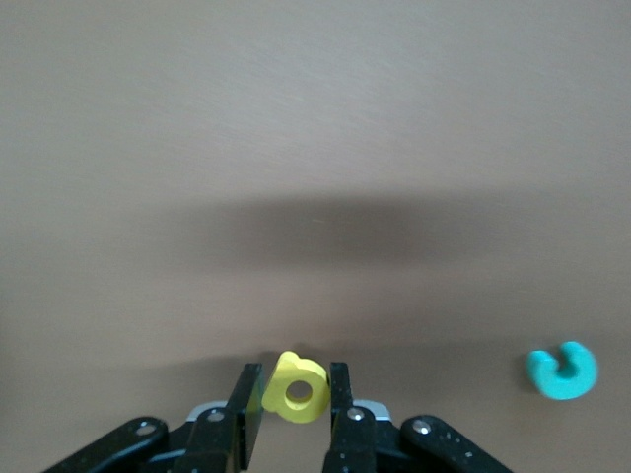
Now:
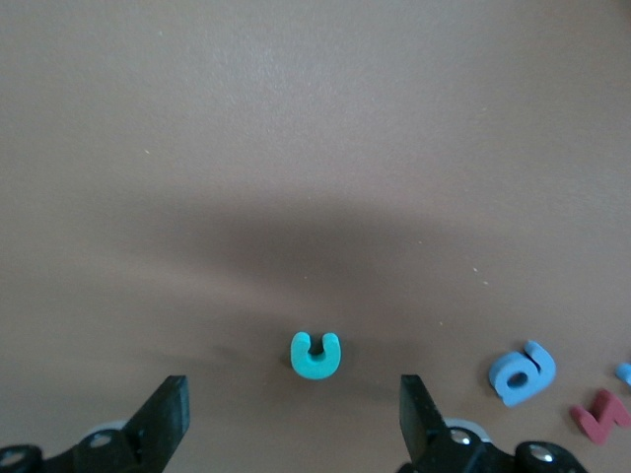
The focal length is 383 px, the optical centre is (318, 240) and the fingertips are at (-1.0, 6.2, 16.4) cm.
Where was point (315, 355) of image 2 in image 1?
[560, 373]
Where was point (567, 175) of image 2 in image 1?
out of view
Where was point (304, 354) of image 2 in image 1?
[551, 376]
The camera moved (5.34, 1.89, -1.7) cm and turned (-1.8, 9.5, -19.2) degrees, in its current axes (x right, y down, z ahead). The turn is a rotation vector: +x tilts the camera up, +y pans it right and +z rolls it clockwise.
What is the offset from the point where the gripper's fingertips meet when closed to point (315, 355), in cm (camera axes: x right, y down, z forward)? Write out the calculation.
Same point in image 1: (560, 373)
Lens distortion: small
With the camera's turn undone = (560, 373) rotated by (1.8, -9.5, 19.2) degrees = (429, 406)
Shift in x = 429 - 315 = 114 px
Pixels from centre = 429 - 318 = 111 px
Depth = (focal length × move right - pixels from centre × move ahead) / shift = (383 × 5.34 - 111 × (-1.7)) / 114 = (2045.22 - (-188.7)) / 114 = 2233.92 / 114 = 19.6 cm
Right of the camera = (x - centre x) × depth / focal length = (315 - 318) × 19.6 / 383 = -0.2 cm
Down from the camera = (y - centre y) × depth / focal length = (355 - 240) × 19.6 / 383 = 5.9 cm
From the fingertips = (right, down, depth) - fingertips = (-0.2, 5.9, 19.6) - (-1.0, 6.2, 16.4) = (0.8, -0.3, 3.2) cm
Would closing now pinch that exact spot? no
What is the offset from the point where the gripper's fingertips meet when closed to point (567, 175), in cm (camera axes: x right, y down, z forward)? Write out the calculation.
Same point in image 1: out of view, so can't triangulate
Estimated depth ≈ 18.3 cm
Right of the camera = (x - centre x) × depth / focal length = (567 - 318) × 18.3 / 383 = 11.9 cm
Down from the camera = (y - centre y) × depth / focal length = (175 - 240) × 18.3 / 383 = -3.1 cm
From the fingertips = (right, down, depth) - fingertips = (11.9, -3.1, 18.3) - (-1.0, 6.2, 16.4) = (12.9, -9.3, 1.9) cm
Would closing now pinch that exact spot? no
